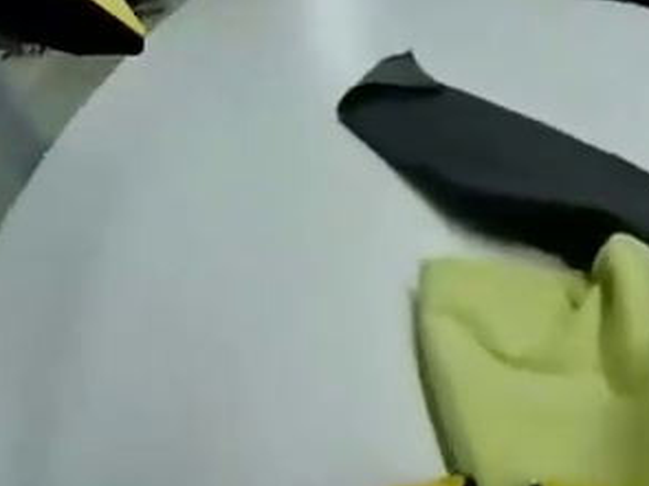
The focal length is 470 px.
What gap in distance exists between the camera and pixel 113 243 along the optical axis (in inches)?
8.81

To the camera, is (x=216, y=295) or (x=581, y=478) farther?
(x=216, y=295)

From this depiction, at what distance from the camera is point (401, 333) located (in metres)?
0.160

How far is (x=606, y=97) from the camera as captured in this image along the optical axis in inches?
12.86

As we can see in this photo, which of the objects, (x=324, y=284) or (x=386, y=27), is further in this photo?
(x=386, y=27)

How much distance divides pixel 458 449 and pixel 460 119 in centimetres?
22.2

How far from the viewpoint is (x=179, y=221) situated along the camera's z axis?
0.230 meters

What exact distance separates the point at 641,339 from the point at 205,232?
0.191 meters

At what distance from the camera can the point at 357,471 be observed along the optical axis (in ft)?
0.398

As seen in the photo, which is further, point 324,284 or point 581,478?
point 324,284

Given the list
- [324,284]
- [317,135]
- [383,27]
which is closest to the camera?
[324,284]

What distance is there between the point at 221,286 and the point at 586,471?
15.0cm

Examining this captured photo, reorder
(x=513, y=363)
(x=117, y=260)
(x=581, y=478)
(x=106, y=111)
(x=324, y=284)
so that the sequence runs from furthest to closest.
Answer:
(x=106, y=111) → (x=117, y=260) → (x=324, y=284) → (x=513, y=363) → (x=581, y=478)

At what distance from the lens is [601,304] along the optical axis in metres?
0.151

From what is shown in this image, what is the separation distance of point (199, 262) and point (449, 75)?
26.5 cm

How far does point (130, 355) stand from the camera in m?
0.166

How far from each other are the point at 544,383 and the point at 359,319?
0.225ft

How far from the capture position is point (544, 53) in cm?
42.1

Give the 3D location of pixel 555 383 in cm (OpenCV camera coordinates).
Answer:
(7.1, 4.6, 13.0)

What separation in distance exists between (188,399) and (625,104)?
1.240 feet

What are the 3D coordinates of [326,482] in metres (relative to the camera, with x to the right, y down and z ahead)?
(-0.003, 0.066, 0.120)

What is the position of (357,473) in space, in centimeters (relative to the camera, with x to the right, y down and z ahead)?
(0.6, 6.4, 12.1)

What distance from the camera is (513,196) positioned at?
20.4 cm
